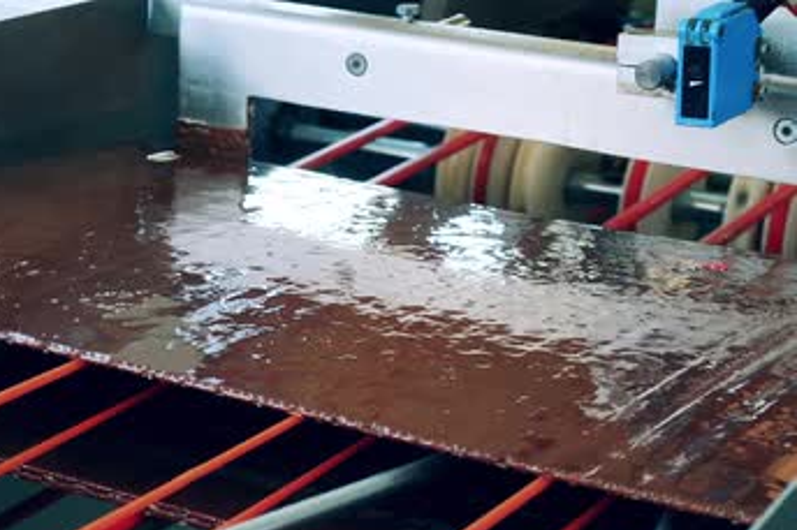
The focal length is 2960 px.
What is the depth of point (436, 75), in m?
1.91
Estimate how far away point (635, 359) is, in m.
1.59
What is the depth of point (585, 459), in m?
1.46
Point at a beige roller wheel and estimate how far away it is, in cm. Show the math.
Position in the image: (547, 179)
Endpoints: (522, 211), (571, 149)
Apparent size = √((571 − 522)² + (211 − 149)²) = 79 px
Real size ≈ 6.5 cm
Distance from the camera = focal length × real size ÷ apparent size = 2960 × 6.5 ÷ 79 = 243.5 cm
